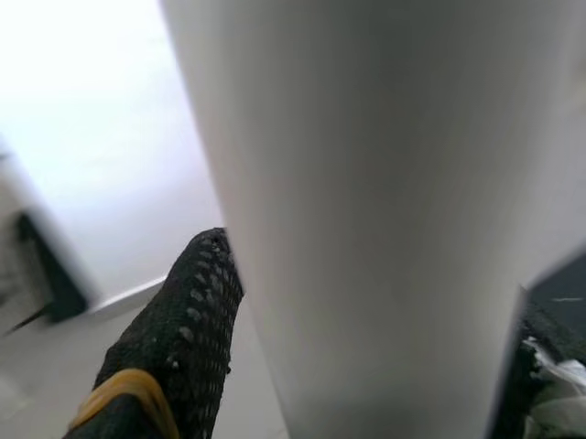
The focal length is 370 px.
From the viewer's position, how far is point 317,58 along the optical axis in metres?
0.08

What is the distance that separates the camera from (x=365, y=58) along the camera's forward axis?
0.08m

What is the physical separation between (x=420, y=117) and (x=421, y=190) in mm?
18

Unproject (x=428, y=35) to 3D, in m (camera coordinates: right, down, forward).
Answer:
(0.030, -0.039, 0.080)

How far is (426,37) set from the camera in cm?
8.0

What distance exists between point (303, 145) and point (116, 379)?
0.06 m

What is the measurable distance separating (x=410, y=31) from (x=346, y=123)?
0.02 metres

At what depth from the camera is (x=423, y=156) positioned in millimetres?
90

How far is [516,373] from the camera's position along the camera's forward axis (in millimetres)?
64

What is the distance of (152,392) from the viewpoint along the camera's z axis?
64 mm

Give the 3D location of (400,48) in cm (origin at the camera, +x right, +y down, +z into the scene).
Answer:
(2.3, -3.6, 7.9)

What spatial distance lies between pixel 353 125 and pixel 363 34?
0.063ft

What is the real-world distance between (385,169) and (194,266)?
0.160 feet

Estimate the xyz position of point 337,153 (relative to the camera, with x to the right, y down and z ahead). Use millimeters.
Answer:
(11, -15, 88)

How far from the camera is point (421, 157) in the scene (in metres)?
0.09

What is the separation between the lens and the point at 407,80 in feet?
0.27

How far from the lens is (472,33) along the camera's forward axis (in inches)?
3.46
